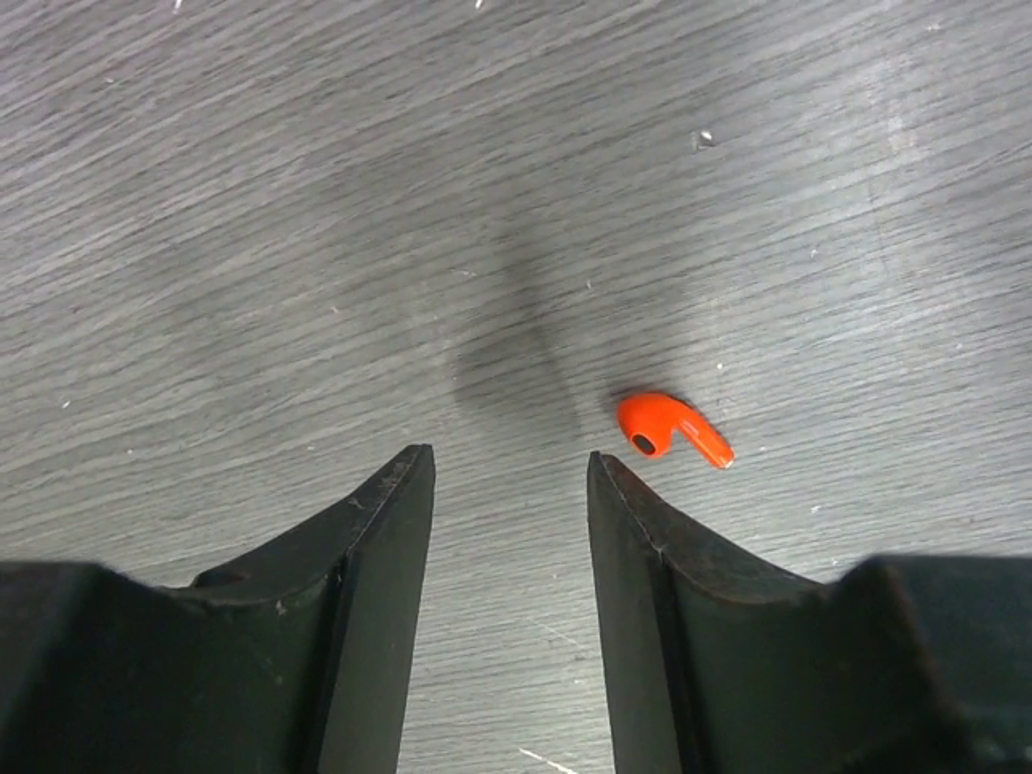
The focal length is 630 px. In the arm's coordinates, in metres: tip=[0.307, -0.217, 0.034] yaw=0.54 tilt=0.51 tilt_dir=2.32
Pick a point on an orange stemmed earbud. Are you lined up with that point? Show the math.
Orange stemmed earbud: at (650, 415)
Where the gripper would land: (516, 427)
Error right in the image ~ 0.034 m
Error up in the image ~ 0.008 m
Image right, in the arm's axes = (cos(yaw), sin(yaw)) = (cos(0.54), sin(0.54)) = (0.858, 0.514)
Image up, in the arm's axes = (-sin(yaw), cos(yaw)) = (-0.514, 0.858)
Move = error right * image right + error up * image up = 0.034 * (0.858, 0.514) + 0.008 * (-0.514, 0.858) = (0.025, 0.024) m
New position = tip + move = (0.307, -0.217) + (0.025, 0.024) = (0.332, -0.193) m
Distance to move = sqrt(0.025**2 + 0.024**2) = 0.035 m
Lined up (within 0.02 m)? 0.035 >= 0.02, so no
